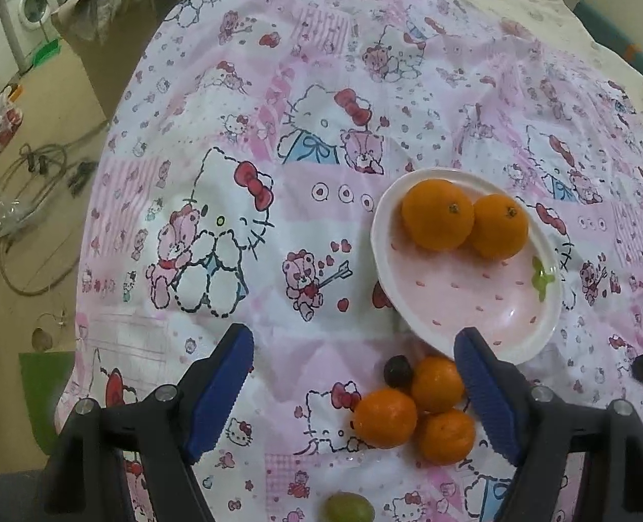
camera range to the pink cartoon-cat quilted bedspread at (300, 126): 11.5 in.
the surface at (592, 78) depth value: 19.3 in.
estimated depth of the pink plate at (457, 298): 9.8 in.
